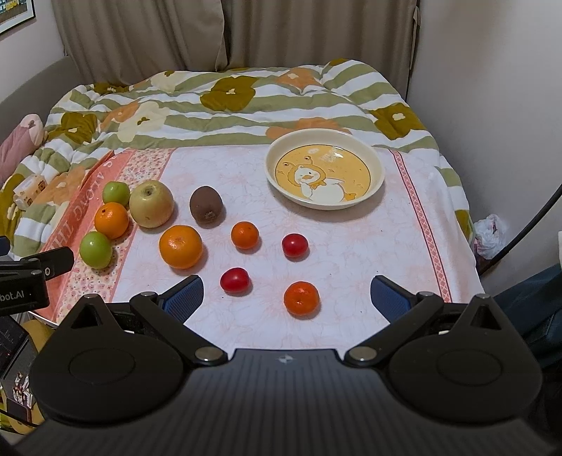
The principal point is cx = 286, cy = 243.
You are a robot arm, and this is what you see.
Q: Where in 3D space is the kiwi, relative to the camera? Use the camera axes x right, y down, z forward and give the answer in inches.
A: (-4.4, -0.8, 14.2)
